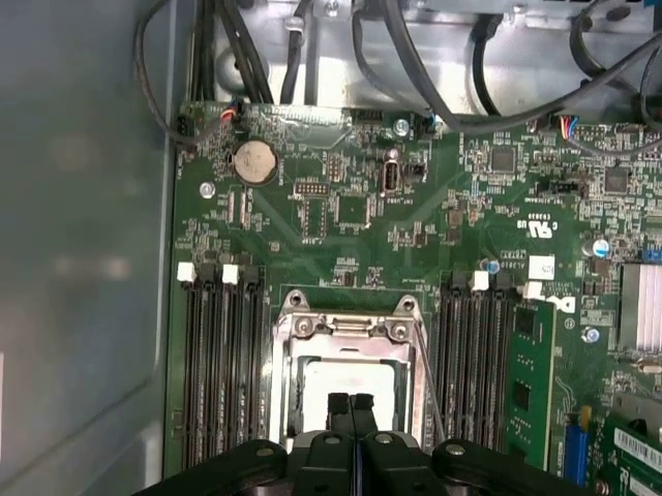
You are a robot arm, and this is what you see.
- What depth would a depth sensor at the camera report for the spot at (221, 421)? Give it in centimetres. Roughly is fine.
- Roughly 20 cm.
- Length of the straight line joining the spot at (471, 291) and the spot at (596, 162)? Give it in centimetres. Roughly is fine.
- My estimate is 9 cm.
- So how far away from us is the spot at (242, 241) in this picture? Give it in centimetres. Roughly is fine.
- Somewhere near 20 cm.
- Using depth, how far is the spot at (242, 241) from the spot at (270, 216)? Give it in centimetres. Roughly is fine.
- Estimated: 2 cm.
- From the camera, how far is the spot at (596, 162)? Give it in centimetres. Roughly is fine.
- I'd say 20 cm.
